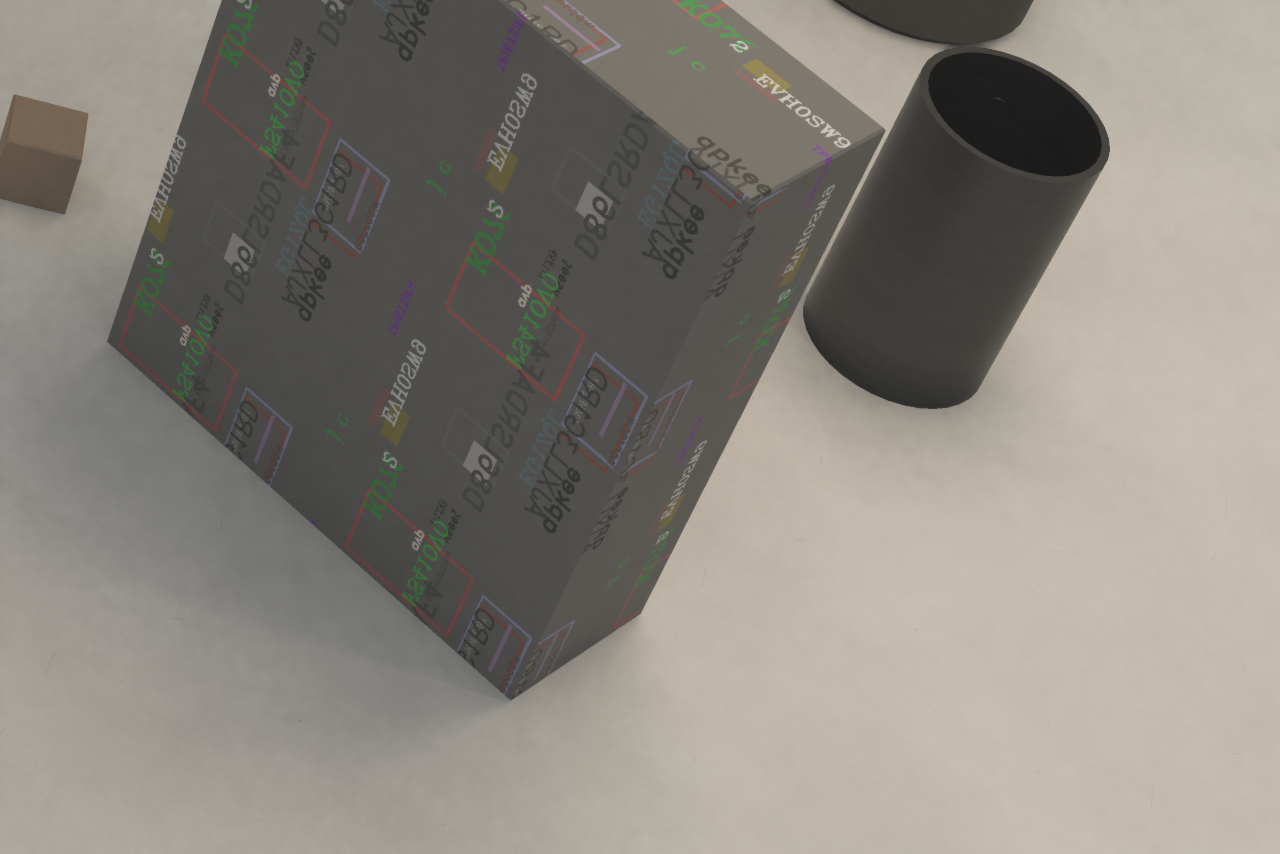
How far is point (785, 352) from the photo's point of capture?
1.17 meters

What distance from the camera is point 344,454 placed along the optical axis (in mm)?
1011

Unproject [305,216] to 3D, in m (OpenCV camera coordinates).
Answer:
(-0.096, -0.060, 0.985)

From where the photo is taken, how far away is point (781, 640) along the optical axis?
1.07 metres

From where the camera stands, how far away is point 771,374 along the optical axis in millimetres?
1162

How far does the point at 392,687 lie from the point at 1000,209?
0.884 ft

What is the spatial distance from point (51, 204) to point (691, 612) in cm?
24.2

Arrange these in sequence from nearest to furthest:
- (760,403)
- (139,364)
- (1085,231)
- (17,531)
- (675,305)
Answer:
(675,305) < (17,531) < (139,364) < (760,403) < (1085,231)

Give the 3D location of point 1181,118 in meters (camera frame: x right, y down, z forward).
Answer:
(0.217, -0.124, 1.374)

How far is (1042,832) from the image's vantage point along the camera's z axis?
1.05 metres

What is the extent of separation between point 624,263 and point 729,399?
0.08 metres

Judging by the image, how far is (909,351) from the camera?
45.67 inches

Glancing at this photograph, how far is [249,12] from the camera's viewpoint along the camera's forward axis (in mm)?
968

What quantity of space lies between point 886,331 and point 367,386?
23.1cm

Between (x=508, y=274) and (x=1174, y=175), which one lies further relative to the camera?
(x=1174, y=175)

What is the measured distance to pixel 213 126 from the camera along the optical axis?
0.99m

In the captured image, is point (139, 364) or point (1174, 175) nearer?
point (139, 364)
